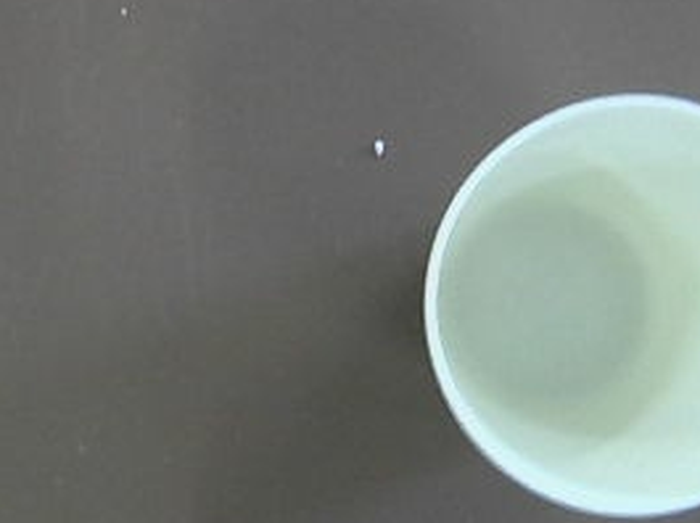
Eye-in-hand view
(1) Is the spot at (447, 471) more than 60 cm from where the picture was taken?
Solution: no
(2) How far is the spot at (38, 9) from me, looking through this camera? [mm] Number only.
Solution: 323
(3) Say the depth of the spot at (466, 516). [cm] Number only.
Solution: 32
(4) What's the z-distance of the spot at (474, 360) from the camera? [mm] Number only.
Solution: 321
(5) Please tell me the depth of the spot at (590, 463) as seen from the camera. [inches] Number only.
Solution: 11
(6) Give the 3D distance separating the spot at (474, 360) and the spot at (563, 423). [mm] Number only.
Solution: 27
